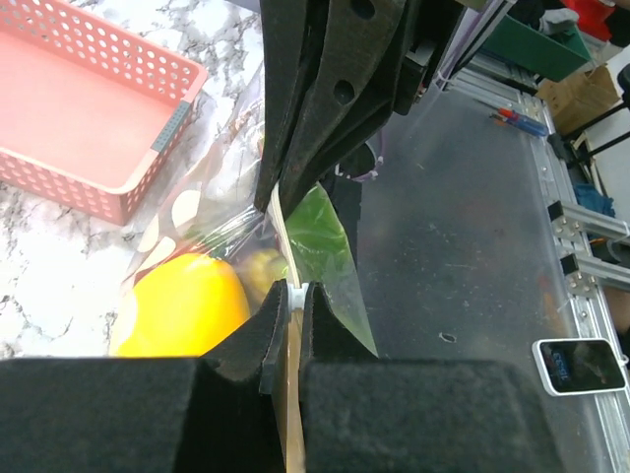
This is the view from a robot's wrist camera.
Estimate the true distance between the spot at pixel [471, 80] and the spot at pixel [450, 68]. Reply in plain English. Answer: Approximately 99 mm.
Which is closer to the camera if you compare the spot at pixel [607, 96] and the spot at pixel [450, 68]? Reply in plain English. Answer: It looks like the spot at pixel [450, 68] is nearer.
Work out how far the spot at pixel [91, 86] is from the camera's viewpoint. Reply in plain English. Answer: I'd estimate 495 mm.
Based on this photo, what's the distance between the spot at pixel [480, 86] and the spot at pixel [91, 86]? Reply in plain English. Answer: Somewhere around 738 mm.
How much larger is the depth of the spot at pixel [471, 80] than that of the spot at pixel [439, 29]? Reply in plain English. Answer: The spot at pixel [471, 80] sits 678 mm further back.
For the log: distance between the spot at pixel [607, 96] and the spot at pixel [439, 29]? Reply in plain English. Answer: ~2736 mm
From the camera's point of view, is the spot at pixel [480, 86] or the spot at pixel [601, 272] farther away? Reply in plain English. Answer: Looks like the spot at pixel [480, 86].
